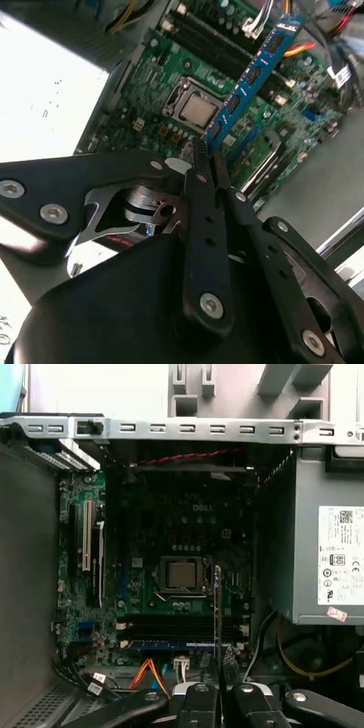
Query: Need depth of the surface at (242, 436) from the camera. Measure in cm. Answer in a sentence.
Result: That's 22.1 cm.
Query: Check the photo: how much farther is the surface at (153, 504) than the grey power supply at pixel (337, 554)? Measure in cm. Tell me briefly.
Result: By about 15.1 cm.
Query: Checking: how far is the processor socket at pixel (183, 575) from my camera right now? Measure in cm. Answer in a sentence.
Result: Its depth is about 37.2 cm.
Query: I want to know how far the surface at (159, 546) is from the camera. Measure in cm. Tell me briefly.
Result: 37.9 cm from the camera.
